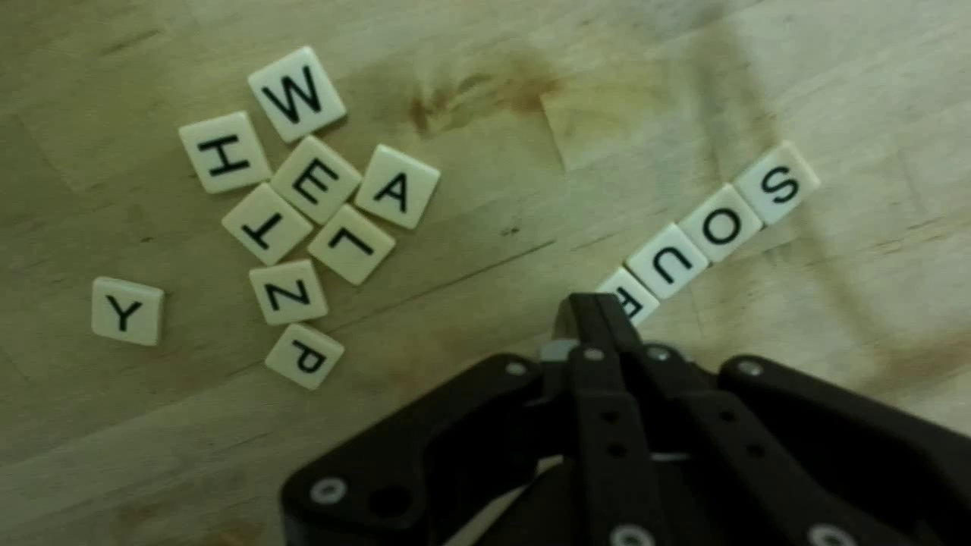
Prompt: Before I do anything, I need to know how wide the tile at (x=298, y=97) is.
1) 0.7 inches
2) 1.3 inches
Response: 1

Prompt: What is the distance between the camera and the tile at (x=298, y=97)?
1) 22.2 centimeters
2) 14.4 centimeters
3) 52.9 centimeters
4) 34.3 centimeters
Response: 2

